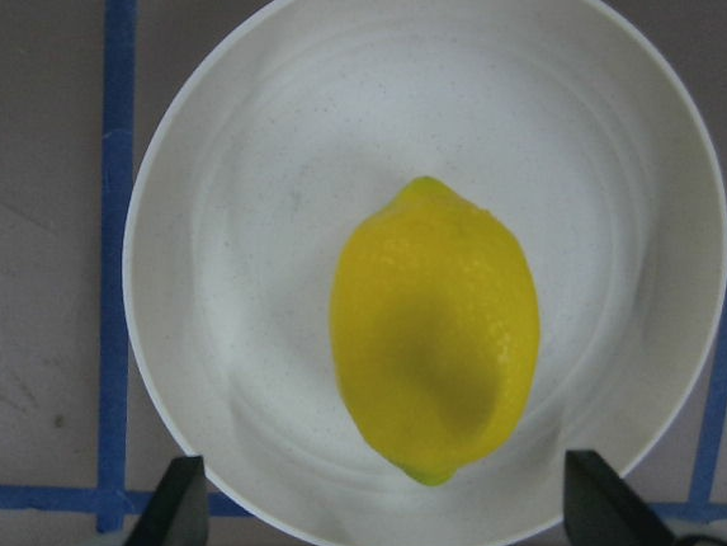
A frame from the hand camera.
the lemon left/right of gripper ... right
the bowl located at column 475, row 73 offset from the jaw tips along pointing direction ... 5.2 centimeters
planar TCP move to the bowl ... right: 3.4 centimeters, up: 11.4 centimeters
